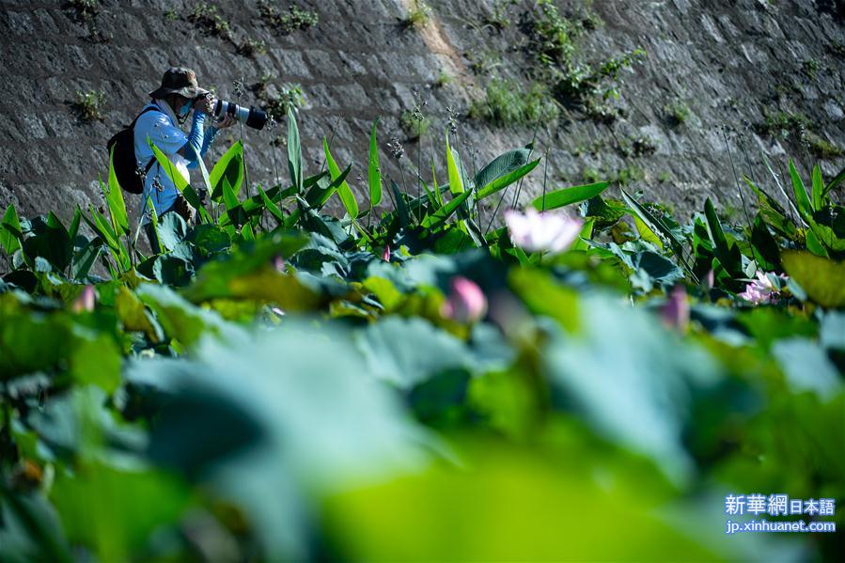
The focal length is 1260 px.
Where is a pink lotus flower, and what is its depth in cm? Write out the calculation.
Location: (542, 230)
Edges: (508, 226), (580, 233)
Apparent size = √((580 - 508)² + (233 - 226)²) = 72 px
Physical size ≈ 19.9 cm
Depth = focal length × physical size / apparent size = 1260 × 19.9 / 72 = 348.2 cm
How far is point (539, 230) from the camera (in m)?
3.447
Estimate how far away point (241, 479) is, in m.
2.708
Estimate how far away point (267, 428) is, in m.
2.731
